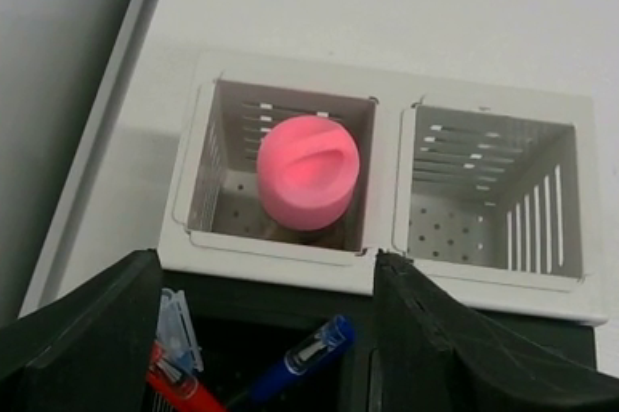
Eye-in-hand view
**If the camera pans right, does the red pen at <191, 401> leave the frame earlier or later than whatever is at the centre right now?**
earlier

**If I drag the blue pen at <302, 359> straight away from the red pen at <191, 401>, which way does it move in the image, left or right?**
right

